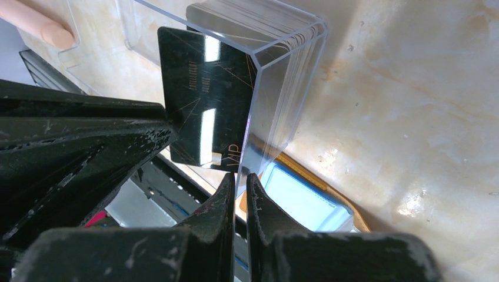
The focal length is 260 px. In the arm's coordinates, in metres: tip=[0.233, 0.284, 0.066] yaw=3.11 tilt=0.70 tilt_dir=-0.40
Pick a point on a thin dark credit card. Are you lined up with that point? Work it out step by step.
Thin dark credit card: at (208, 70)
Where the gripper would land, going straight down: (281, 144)
Offset right in the image: about -0.013 m
Offset up in the image: about 0.064 m
Image right, in the arm's axes = (cos(yaw), sin(yaw)) = (cos(3.11), sin(3.11)) = (-1.000, 0.032)
Image up, in the arm's axes = (-sin(yaw), cos(yaw)) = (-0.032, -1.000)
Move = offset right * image right + offset up * image up = -0.013 * (-1.000, 0.032) + 0.064 * (-0.032, -1.000) = (0.011, -0.064) m
Target = tip + move = (0.233, 0.284) + (0.011, -0.064) = (0.244, 0.220) m
Length of the move = sqrt(0.011^2 + (-0.064)^2) = 0.065 m
Lined up (within 0.02 m)? 0.065 >= 0.02, so no
